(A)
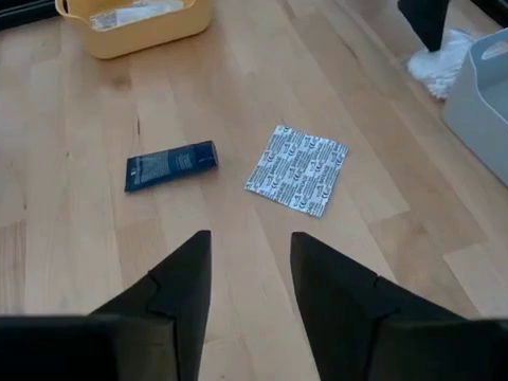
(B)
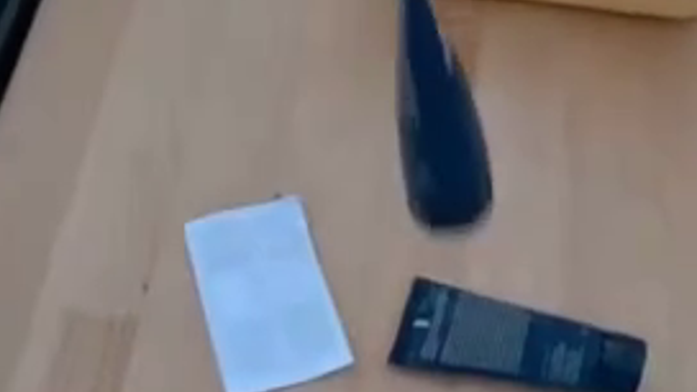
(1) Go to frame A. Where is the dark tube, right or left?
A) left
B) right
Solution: A
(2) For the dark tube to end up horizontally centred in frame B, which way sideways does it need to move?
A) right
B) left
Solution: B
